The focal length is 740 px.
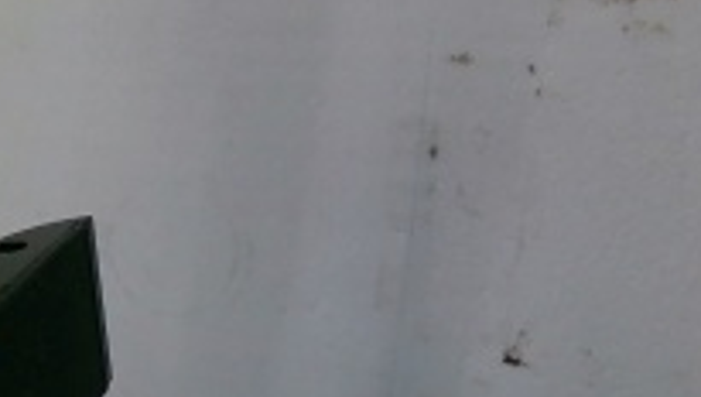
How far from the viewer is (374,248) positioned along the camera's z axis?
25.8 centimetres

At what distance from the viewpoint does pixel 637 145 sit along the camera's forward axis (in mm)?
241

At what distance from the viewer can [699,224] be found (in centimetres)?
23.9

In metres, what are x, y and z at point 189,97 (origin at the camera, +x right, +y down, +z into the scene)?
(-0.057, -0.036, 0.266)

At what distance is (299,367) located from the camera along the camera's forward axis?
0.265m

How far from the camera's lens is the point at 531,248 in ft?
0.814

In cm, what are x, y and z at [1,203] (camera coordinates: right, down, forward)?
(-13.3, 0.2, 28.3)

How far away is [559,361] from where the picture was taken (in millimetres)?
249

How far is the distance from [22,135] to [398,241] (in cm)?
14.6

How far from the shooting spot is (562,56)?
243 millimetres

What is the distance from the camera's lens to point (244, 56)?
262mm

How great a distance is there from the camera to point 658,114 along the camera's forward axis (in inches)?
9.41

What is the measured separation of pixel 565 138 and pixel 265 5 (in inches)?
4.39

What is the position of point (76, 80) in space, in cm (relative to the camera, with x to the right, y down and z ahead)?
(-10.0, -4.3, 27.4)

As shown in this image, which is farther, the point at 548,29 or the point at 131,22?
the point at 131,22

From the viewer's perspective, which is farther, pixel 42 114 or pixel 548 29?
pixel 42 114

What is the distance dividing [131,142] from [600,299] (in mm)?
173

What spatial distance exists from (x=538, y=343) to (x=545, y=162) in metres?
0.061

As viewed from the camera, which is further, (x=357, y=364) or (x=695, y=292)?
(x=357, y=364)

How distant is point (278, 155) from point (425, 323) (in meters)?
0.078

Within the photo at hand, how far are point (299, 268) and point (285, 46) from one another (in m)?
0.077
